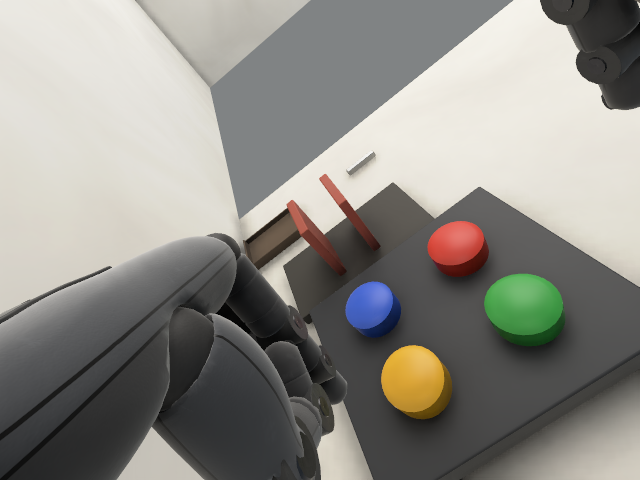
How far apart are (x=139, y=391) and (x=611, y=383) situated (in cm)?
32.8

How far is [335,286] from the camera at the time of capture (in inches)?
17.97

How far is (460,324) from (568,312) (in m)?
0.084

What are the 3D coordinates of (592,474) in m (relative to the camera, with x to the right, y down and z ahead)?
(0.192, 0.165, 0.238)

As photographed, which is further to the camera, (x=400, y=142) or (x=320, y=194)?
(x=320, y=194)

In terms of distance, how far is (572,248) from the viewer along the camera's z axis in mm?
303

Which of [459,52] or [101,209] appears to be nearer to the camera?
[101,209]

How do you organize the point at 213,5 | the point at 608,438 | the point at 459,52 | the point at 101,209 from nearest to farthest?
the point at 608,438, the point at 101,209, the point at 459,52, the point at 213,5

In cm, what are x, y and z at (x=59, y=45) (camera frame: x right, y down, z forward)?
(-42.2, -31.5, 54.7)

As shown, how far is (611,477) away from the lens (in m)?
0.232

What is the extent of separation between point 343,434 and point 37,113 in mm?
483

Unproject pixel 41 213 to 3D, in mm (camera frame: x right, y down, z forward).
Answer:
(-238, -23, 289)

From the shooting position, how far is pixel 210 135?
1107 millimetres

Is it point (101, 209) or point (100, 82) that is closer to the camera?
point (101, 209)

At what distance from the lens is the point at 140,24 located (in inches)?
53.19

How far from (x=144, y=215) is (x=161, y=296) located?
1.307 feet

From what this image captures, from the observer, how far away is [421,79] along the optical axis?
2.287 ft

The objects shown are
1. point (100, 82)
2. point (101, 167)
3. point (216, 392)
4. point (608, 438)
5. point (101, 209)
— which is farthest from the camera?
point (100, 82)

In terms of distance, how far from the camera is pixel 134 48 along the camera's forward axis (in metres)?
0.988

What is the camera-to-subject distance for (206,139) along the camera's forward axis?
1018 mm

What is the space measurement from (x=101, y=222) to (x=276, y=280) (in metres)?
0.277

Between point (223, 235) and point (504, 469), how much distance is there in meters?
0.288

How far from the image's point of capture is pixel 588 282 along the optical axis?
0.280m
